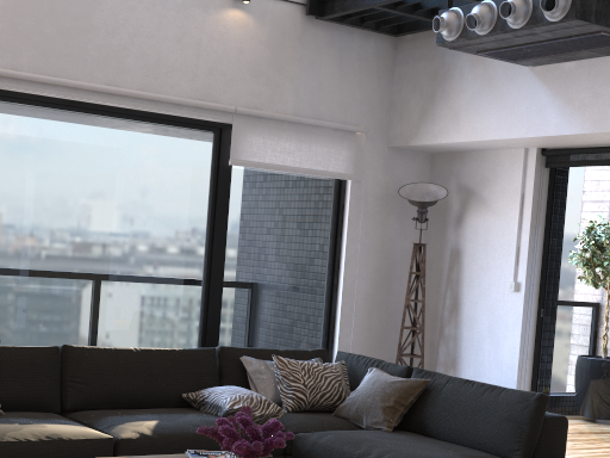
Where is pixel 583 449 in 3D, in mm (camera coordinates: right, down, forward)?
(2107, 1668, 8014)

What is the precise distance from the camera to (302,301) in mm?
7049

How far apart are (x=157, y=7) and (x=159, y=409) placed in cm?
238

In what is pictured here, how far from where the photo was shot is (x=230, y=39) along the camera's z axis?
6.60 m

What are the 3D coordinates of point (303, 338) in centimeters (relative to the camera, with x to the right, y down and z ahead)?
(-1, 73, 706)

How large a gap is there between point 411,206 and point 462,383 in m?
2.16

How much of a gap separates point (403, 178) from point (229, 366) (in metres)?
2.08

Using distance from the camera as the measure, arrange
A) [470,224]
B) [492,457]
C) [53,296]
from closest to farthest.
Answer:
[492,457]
[53,296]
[470,224]

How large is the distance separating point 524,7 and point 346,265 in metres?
2.40

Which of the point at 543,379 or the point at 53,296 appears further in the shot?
the point at 543,379

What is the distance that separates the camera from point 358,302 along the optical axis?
7212 mm

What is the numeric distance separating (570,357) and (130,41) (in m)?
5.71

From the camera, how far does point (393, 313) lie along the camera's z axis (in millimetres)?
7392

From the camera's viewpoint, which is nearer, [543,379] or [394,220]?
[543,379]

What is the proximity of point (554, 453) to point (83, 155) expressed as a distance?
310 centimetres

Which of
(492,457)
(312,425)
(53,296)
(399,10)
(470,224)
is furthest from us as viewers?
(470,224)

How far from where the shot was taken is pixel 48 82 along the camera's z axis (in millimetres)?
5895

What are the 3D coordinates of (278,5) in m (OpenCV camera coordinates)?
(-0.17, -1.41, 6.79)

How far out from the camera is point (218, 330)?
6.67m

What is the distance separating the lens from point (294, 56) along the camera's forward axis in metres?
6.87

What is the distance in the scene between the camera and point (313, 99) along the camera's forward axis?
697 cm

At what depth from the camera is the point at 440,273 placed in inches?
290

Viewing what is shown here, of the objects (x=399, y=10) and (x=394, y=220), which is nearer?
(x=399, y=10)
